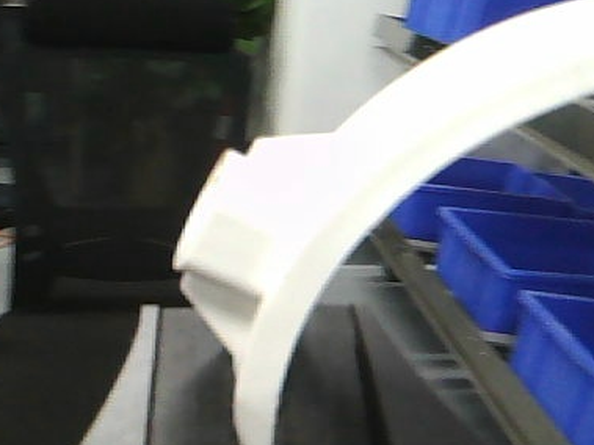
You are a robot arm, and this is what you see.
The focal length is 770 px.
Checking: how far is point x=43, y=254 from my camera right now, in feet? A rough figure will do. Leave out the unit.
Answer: 5
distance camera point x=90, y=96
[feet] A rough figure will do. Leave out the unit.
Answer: 5
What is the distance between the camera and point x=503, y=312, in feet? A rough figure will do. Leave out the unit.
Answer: 5
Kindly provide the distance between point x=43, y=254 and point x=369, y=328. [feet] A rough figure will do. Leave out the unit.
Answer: 5
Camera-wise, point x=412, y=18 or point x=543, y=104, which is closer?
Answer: point x=543, y=104
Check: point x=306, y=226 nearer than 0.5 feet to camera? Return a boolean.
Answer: True
